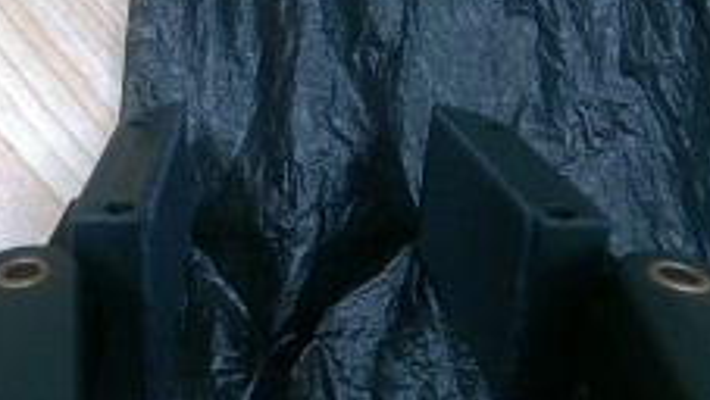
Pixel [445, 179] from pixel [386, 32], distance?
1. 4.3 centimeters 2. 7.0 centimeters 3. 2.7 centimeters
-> 1. 4.3 centimeters
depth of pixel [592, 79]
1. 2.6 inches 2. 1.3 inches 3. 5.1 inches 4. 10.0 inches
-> 3. 5.1 inches
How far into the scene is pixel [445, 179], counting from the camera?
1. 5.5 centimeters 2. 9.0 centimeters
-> 2. 9.0 centimeters
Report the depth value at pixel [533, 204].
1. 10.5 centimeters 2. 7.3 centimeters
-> 2. 7.3 centimeters
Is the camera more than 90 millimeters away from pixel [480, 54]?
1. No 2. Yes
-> 2. Yes
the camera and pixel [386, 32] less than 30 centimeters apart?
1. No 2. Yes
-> 2. Yes
